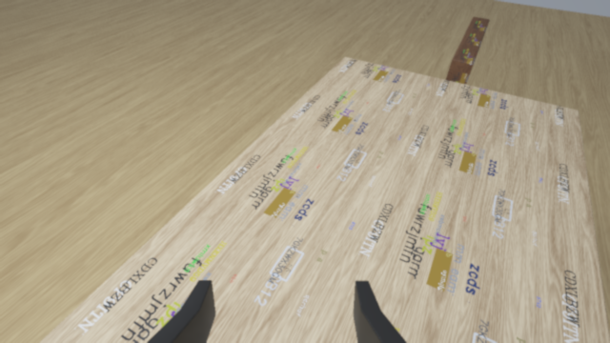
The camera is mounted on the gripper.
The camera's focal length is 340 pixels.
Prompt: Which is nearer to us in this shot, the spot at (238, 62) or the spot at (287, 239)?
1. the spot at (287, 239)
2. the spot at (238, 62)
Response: 1.

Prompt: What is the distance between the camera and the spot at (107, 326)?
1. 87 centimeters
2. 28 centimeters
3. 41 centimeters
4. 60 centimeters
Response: 3.

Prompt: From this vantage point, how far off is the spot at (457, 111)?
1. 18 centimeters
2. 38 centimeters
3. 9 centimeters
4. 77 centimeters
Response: 4.

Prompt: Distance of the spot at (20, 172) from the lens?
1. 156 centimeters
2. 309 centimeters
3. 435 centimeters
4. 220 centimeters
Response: 1.

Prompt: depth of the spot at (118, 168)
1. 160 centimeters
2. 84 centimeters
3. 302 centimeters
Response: 1.

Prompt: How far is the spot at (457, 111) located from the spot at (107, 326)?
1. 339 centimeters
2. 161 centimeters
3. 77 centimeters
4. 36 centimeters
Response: 3.

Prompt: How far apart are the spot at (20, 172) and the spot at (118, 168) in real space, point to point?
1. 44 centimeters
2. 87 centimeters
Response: 1.

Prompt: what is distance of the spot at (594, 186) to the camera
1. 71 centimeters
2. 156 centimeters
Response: 2.

